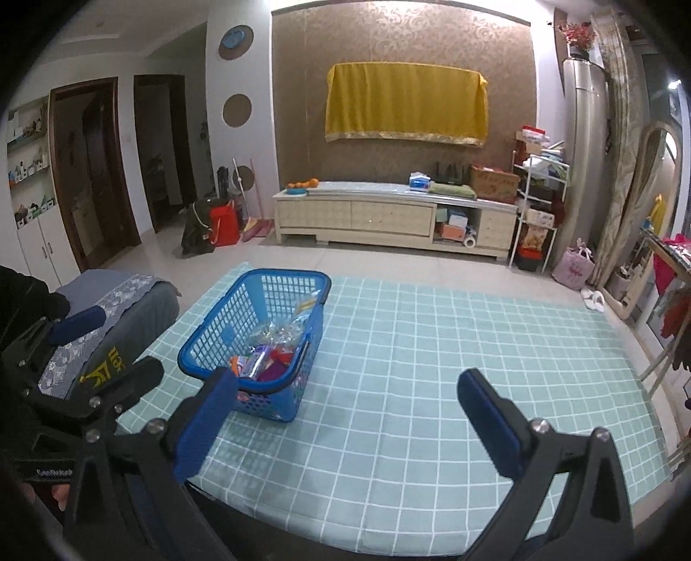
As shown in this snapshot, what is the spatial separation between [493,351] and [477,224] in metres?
1.359

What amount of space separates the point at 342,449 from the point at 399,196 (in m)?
1.512

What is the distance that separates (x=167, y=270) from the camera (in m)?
1.643

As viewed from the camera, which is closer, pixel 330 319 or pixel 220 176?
pixel 330 319

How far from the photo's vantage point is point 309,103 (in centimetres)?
157.9

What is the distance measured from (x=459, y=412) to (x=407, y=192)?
58.18 inches

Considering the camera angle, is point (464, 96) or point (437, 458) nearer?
point (437, 458)

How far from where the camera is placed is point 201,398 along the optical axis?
80 millimetres

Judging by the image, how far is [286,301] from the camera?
0.509 meters

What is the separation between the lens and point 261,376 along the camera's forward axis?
1.269 feet

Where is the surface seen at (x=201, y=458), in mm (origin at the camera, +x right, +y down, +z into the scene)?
(-51, 57, 68)

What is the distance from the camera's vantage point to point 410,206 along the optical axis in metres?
1.585

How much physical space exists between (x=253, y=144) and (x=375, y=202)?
1134 mm

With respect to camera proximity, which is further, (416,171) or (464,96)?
(416,171)

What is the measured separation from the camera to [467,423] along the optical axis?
34.3 cm

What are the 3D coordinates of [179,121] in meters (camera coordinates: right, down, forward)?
(-2.095, -2.118, 2.281)

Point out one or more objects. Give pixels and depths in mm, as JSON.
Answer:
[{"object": "yellow cloth", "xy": [406, 104], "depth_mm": 1415}]

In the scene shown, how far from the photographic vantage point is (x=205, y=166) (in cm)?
267.2
